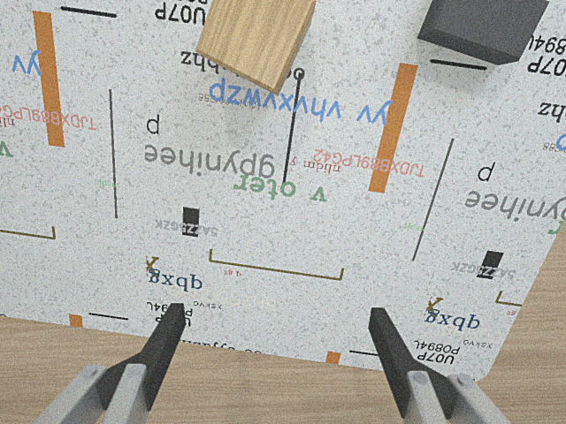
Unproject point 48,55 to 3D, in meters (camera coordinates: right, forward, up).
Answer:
(-0.145, 0.179, 0.097)

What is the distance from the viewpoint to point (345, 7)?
16.9 cm

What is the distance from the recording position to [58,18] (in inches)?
6.79

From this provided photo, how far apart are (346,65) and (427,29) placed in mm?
44

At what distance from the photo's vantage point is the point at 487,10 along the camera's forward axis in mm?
152

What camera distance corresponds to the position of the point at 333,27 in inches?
6.77

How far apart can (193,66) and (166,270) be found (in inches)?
5.80

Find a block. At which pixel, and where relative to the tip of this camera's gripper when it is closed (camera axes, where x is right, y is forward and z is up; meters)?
[483, 26], offset (0.105, 0.015, 0.144)

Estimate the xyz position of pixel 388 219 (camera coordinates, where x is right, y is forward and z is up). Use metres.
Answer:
(0.074, 0.210, -0.006)

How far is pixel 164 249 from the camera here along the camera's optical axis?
221 millimetres

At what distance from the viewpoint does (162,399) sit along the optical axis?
27.5 centimetres

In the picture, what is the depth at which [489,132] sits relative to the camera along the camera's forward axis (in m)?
0.189

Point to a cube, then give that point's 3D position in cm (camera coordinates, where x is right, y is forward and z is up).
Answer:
(256, 38), at (-1.2, 13.7, 8.0)

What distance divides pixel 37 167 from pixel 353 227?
0.741 ft

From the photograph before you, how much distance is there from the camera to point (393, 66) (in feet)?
0.584

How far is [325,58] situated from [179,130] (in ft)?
0.332
